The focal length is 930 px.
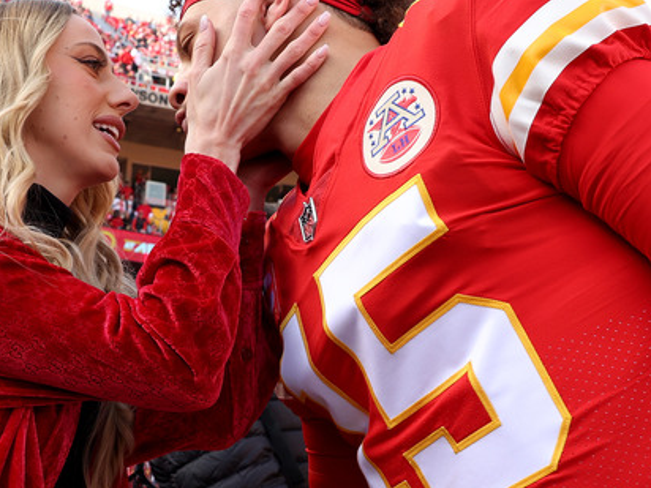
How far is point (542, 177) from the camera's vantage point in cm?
114

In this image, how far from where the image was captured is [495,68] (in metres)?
1.14

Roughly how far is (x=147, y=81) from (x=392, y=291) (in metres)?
24.6

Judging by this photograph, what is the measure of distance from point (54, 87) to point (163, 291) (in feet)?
2.34

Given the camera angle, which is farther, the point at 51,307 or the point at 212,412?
the point at 212,412

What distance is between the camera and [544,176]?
3.71ft

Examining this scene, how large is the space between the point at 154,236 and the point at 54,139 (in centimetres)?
1967

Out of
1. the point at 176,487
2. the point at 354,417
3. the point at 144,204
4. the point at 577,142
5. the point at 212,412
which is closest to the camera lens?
the point at 577,142

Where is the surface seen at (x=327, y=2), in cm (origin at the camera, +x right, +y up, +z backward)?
(0, 45, -172)

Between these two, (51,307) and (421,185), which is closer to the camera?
(421,185)

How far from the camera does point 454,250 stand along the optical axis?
1.19 metres

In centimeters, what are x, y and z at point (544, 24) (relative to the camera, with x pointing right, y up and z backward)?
(26, 26, -109)

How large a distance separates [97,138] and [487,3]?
1064 mm

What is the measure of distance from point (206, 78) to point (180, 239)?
0.34 metres

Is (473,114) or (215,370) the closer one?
(473,114)

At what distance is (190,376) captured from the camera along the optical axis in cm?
147

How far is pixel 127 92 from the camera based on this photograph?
6.85 feet

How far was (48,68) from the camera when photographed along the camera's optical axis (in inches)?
77.6

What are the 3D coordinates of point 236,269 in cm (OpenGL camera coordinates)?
(-15, -4, -157)

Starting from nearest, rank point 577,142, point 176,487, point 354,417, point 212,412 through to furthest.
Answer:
point 577,142 < point 354,417 < point 212,412 < point 176,487

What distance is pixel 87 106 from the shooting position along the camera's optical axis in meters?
2.00

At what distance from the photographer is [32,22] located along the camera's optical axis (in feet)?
6.63

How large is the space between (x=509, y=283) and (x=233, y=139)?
678mm
